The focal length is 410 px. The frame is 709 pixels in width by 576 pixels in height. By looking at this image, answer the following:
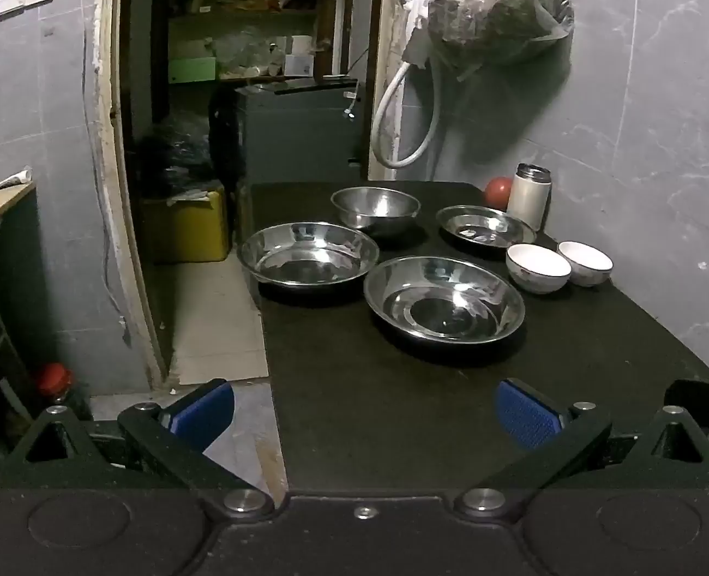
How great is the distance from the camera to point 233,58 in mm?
1855

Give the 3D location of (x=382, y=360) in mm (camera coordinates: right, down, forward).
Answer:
(25, 64, 358)

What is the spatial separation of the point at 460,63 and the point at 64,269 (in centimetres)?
111.8

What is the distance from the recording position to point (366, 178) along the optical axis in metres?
1.17

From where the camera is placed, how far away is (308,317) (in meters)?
0.41

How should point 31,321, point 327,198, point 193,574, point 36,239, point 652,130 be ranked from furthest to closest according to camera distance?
point 31,321, point 36,239, point 327,198, point 652,130, point 193,574

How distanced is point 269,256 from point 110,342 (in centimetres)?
92.7

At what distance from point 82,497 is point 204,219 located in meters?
1.94

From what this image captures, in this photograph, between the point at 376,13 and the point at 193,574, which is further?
the point at 376,13

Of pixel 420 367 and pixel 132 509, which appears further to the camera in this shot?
pixel 420 367

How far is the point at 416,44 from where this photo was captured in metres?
0.75

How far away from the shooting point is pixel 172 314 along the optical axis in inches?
62.75

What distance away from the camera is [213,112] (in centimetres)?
181.7

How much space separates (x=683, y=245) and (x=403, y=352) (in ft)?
1.26

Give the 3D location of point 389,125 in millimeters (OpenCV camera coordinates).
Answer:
(92, -431, 1024)

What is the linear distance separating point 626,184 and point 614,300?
0.548 ft

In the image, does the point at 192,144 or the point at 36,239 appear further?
the point at 192,144

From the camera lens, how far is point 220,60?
1835mm

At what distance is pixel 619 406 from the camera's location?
307mm

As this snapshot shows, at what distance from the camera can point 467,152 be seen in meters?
0.88

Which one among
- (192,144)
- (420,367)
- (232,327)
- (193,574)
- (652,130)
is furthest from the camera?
(192,144)

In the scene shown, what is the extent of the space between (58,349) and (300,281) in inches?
42.81

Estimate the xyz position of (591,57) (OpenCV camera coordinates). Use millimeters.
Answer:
(362, -354, 474)
